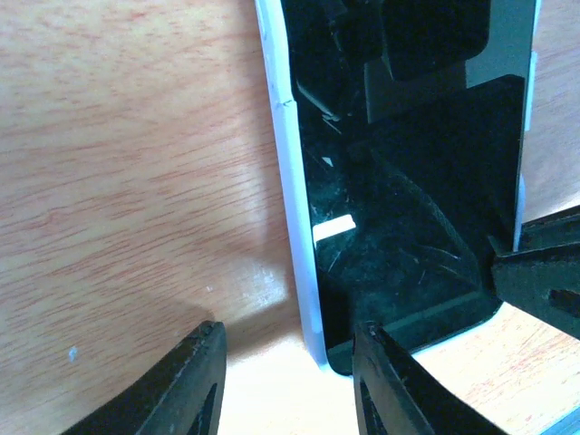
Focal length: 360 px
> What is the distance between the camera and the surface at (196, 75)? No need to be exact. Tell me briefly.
The surface at (196, 75) sits about 8 cm away.
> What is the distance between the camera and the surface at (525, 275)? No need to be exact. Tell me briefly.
10 cm, roughly.
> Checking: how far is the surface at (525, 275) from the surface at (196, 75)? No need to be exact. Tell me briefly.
11 cm
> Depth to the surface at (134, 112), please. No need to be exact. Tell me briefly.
Roughly 8 cm.
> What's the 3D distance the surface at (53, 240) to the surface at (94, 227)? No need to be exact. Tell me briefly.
About 1 cm.
